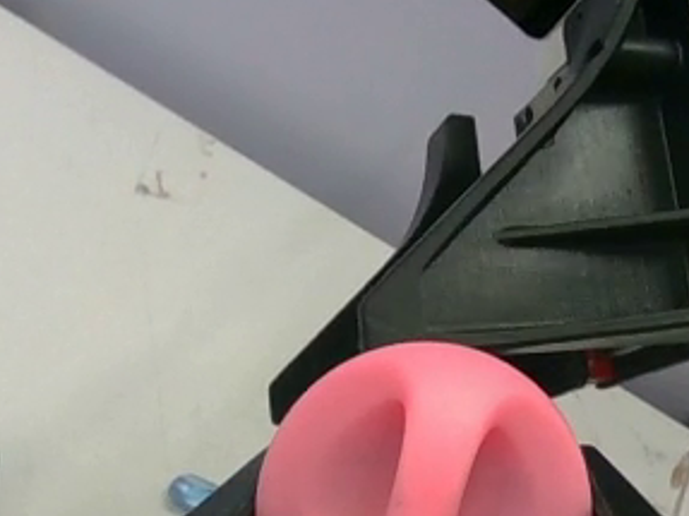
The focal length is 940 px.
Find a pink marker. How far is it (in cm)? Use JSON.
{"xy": [426, 474], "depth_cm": 10.3}
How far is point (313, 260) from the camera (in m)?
0.69
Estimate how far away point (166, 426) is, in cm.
53.0
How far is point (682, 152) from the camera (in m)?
0.20
